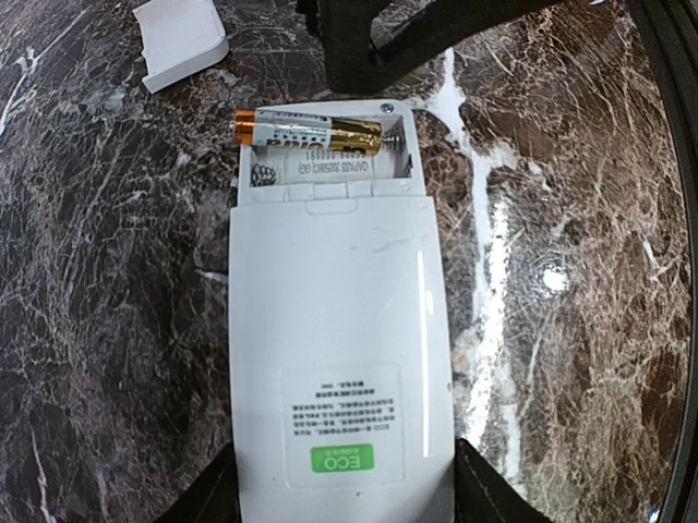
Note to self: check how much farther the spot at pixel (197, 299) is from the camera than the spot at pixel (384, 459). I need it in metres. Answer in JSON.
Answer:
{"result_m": 0.028}
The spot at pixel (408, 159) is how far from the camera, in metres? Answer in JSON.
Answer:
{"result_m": 0.102}
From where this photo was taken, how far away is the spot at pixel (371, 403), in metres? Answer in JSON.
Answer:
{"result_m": 0.083}
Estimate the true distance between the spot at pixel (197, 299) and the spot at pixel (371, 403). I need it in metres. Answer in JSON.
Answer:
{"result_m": 0.060}
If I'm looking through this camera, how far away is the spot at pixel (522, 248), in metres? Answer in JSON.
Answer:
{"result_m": 0.108}
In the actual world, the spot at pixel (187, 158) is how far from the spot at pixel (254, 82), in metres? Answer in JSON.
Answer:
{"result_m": 0.038}
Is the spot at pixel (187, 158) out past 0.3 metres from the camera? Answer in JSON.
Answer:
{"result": false}
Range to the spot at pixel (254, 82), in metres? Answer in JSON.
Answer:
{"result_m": 0.125}
